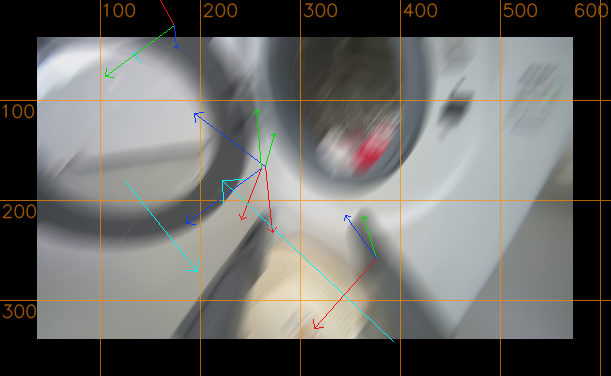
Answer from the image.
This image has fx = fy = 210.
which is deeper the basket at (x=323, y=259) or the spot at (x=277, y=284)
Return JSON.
{"result": "spot at (x=277, y=284)"}
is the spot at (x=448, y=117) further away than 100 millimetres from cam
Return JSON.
{"result": true}
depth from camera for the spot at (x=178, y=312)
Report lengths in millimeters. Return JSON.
{"result_mm": 574}
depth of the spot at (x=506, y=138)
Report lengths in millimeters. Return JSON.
{"result_mm": 185}
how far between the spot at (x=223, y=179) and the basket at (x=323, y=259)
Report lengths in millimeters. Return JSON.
{"result_mm": 325}
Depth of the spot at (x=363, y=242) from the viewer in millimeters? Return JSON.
{"result_mm": 85}
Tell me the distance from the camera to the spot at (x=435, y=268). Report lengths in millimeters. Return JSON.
{"result_mm": 311}
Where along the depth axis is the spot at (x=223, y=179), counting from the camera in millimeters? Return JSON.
{"result_mm": 525}
